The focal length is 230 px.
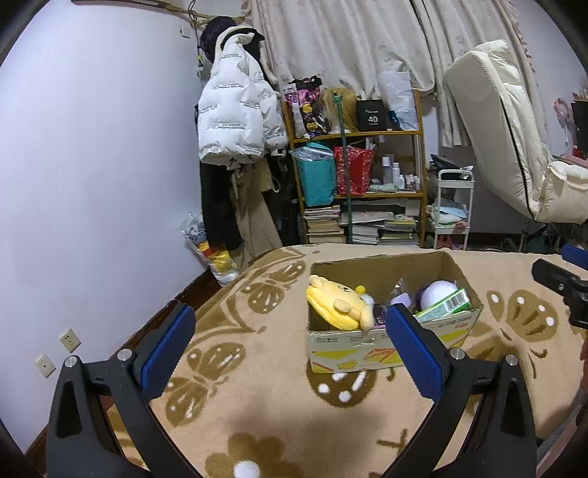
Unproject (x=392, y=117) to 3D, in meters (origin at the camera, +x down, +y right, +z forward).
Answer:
(-0.619, 0.515, 0.938)

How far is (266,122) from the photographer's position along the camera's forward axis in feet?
3.071

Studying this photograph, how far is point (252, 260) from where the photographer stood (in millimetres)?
1274

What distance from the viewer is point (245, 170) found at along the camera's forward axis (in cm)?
109.9

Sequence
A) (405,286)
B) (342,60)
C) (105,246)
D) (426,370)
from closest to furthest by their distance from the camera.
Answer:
(426,370), (405,286), (105,246), (342,60)

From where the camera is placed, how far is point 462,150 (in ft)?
3.164

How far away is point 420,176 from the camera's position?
3.309ft

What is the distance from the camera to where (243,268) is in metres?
1.272

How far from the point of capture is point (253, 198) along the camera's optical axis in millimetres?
1176

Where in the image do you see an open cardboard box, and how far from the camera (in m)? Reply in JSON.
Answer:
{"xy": [371, 343], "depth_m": 0.244}

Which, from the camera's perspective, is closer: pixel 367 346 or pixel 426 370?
pixel 426 370

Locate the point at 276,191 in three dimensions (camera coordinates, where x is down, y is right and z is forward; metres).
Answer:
(-0.275, -0.078, 1.276)

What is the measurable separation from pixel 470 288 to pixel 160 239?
4.086ft

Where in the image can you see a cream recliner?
[515, 139]

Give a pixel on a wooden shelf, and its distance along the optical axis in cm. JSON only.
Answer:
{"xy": [380, 195], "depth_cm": 109.0}

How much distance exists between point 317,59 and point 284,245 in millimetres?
1143

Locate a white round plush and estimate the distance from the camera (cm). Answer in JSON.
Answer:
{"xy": [439, 290], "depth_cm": 28.1}

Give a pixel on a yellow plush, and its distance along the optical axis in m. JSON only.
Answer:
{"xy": [336, 303], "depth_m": 0.234}

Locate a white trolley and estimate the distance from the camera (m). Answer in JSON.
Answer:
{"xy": [452, 205], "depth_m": 0.942}

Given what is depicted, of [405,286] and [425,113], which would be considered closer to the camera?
[405,286]

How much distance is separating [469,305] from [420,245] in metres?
1.047

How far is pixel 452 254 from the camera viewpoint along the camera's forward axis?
0.510m

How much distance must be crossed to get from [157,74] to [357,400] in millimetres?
1558
